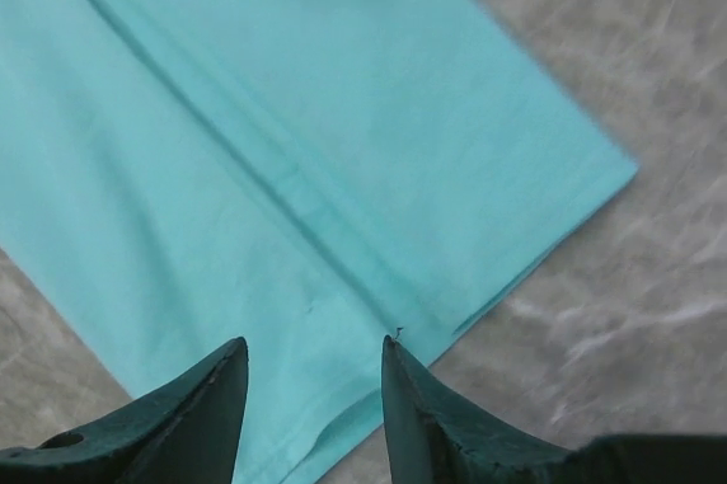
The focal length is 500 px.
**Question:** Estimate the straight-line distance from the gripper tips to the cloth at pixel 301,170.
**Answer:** around 10.2 cm

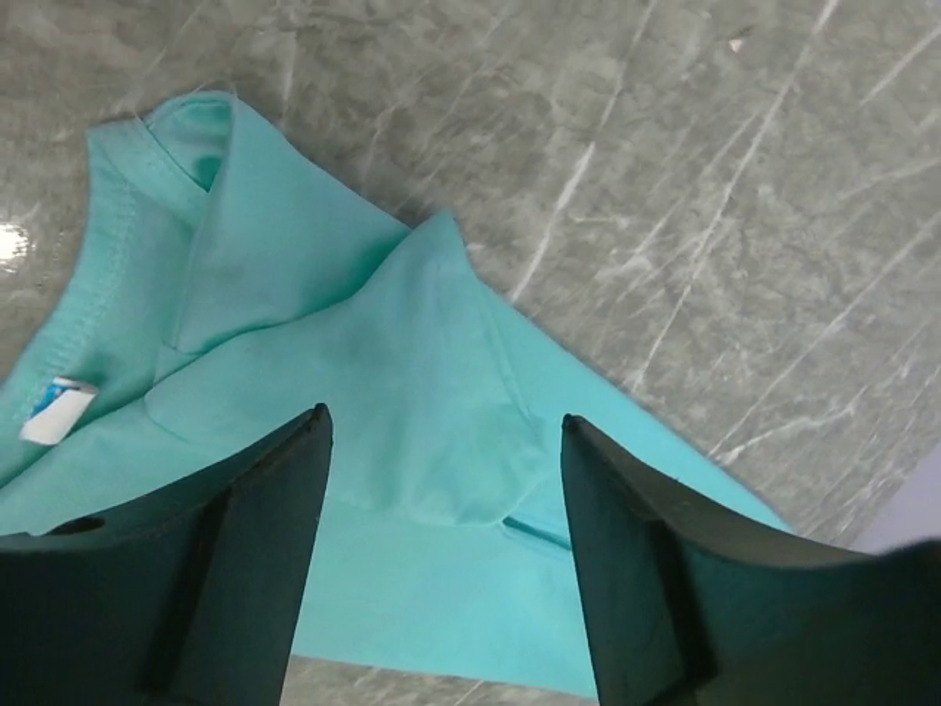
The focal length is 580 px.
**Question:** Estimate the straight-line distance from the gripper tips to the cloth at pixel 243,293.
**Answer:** around 9.0 cm

